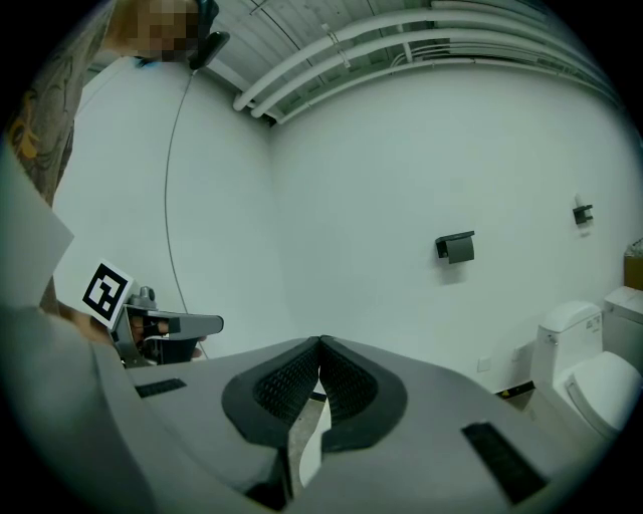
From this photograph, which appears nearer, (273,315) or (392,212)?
(392,212)

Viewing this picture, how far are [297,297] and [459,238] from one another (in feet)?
3.378

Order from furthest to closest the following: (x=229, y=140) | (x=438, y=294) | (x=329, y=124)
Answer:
(x=329, y=124) > (x=229, y=140) > (x=438, y=294)

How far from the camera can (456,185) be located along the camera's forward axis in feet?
2.034

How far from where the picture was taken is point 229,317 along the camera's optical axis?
0.721 m

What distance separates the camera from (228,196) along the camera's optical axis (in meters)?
0.854

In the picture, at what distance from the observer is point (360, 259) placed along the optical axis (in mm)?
875

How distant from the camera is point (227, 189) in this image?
853 millimetres

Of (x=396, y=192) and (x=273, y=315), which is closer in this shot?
(x=396, y=192)

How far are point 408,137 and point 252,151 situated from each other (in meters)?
1.207

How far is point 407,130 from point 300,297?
1357 mm

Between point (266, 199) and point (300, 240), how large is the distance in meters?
0.469

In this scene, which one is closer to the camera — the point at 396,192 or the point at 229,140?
the point at 396,192

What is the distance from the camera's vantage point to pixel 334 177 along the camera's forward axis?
3.180 feet

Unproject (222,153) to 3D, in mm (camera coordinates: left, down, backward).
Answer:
(703, -743, -834)

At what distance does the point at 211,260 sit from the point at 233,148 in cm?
88.9

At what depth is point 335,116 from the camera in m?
0.979

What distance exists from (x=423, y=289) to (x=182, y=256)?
1.220m

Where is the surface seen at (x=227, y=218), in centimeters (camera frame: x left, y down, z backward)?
(58.1, -24.5, -83.3)

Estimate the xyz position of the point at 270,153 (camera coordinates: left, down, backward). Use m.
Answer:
(0.508, -1.044, -1.292)

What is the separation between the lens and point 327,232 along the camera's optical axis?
3.227 feet

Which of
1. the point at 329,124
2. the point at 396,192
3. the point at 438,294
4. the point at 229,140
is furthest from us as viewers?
the point at 329,124

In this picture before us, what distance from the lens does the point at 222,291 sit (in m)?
0.724
